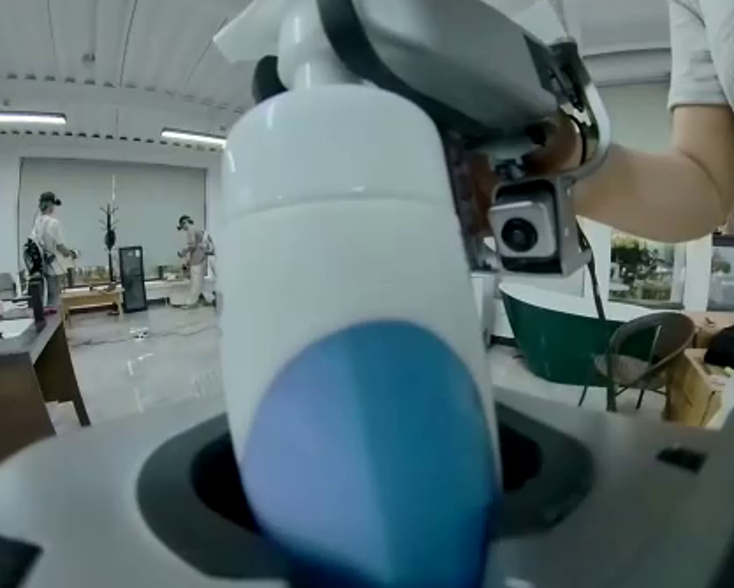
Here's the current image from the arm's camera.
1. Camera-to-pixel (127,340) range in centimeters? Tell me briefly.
246cm or so.
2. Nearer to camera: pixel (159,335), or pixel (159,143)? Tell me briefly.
Pixel (159,335) is closer.
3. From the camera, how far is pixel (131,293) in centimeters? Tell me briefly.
Pixel (131,293) sits about 347cm away.
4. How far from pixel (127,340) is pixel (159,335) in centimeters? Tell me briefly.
It comes to 38cm.
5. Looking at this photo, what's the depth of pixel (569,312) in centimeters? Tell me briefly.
It's about 168cm away.
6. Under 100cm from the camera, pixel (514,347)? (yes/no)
no
